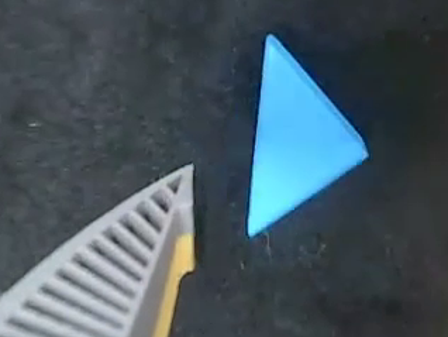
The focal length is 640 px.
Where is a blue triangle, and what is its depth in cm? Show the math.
Position in the image: (299, 141)
Opposite edges: (255, 135), (365, 146)
Size in pixels = √((365 − 255)² + (146 − 135)²) = 111 px
Actual size ≈ 2.4 cm
Depth = focal length × actual size ÷ size in pixels = 640 × 2.4 ÷ 111 = 13.8 cm
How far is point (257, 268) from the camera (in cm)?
15.8
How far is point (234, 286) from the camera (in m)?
0.160
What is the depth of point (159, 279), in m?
0.104
